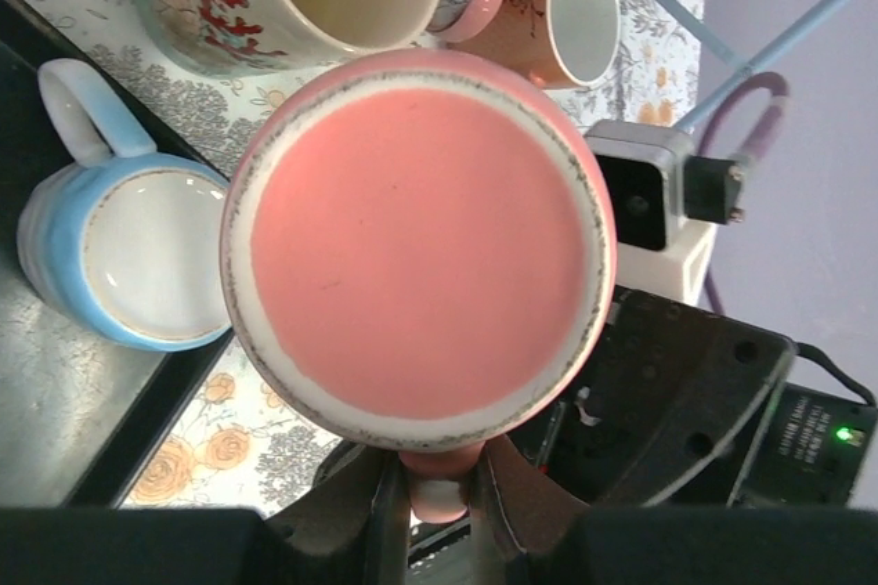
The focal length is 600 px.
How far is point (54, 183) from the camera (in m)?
0.26
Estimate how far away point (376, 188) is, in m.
0.09
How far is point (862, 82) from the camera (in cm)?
63.3
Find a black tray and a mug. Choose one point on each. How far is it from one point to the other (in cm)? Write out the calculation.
Black tray: at (20, 414), depth: about 29.0 cm
Mug: at (120, 215), depth: about 22.6 cm
Gap in the image plane: about 12.1 cm
Depth gap = 29.0 - 22.6 = 6.4 cm
Straight-line distance = sqrt(gap in the image plane^2 + depth gap^2) = sqrt(12.1^2 + 6.4^2) = 13.7 cm
